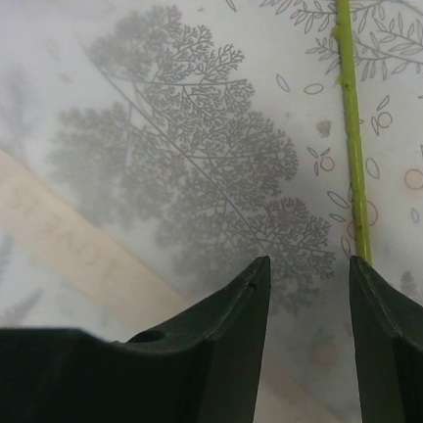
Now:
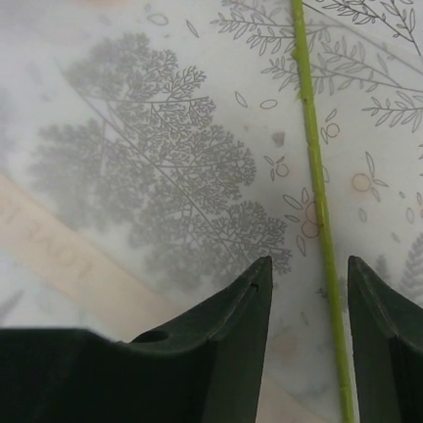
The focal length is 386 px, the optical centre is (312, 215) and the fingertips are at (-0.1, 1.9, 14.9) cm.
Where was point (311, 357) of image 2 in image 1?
[352, 369]
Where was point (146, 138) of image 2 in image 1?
[176, 125]
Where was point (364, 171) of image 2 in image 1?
[418, 167]
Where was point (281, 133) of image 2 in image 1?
[327, 122]
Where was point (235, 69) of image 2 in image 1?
[277, 48]
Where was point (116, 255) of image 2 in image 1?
[142, 254]
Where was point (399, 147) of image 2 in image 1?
out of view
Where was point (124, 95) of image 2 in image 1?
[153, 76]
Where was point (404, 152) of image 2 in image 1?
out of view
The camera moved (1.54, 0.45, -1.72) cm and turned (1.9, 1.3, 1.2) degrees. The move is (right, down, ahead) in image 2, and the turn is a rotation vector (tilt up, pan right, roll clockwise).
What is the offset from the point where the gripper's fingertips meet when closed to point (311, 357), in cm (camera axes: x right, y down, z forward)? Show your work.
In image 1: (352, 369)
Lens distortion: small
Corrected for the turn = (352, 369) rotated by (-1.9, -1.3, -1.2) degrees = (347, 383)
Parallax in x = 347 − 311 = 36 px
Pixels from centre = 347 − 312 = 35 px
Depth = (focal length × move right − pixels from centre × move ahead) / parallax = (386 × 1.54 − 35 × (-1.72)) / 36 = (594.44 − (-60.2)) / 36 = 654.64 / 36 = 18.2 cm
Right of the camera = (x − centre x) × depth / focal length = (311 − 312) × 18.2 / 386 = 0.0 cm
Down from the camera = (y − centre y) × depth / focal length = (357 − 215) × 18.2 / 386 = 6.7 cm
From the fingertips = (right, down, depth) − fingertips = (0.0, 6.7, 18.2) − (-0.1, 1.9, 14.9) = (0.1, 4.8, 3.3) cm
Between the fingers? no
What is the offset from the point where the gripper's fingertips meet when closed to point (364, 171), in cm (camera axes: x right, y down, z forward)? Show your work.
In image 1: (418, 167)
Lens distortion: small
Corrected for the turn = (418, 167) rotated by (-1.9, -1.3, -1.2) degrees = (407, 178)
Parallax in x = 407 − 364 = 43 px
Pixels from centre = 407 − 312 = 95 px
Depth = (focal length × move right − pixels from centre × move ahead) / parallax = (386 × 1.54 − 95 × (-1.72)) / 43 = (594.44 − (-163.4)) / 43 = 757.84 / 43 = 17.6 cm
Right of the camera = (x − centre x) × depth / focal length = (364 − 312) × 17.6 / 386 = 2.4 cm
Down from the camera = (y − centre y) × depth / focal length = (171 − 215) × 17.6 / 386 = -2.0 cm
From the fingertips = (right, down, depth) − fingertips = (2.4, -2.0, 17.6) − (-0.1, 1.9, 14.9) = (2.5, -3.9, 2.7) cm
Between the fingers? no
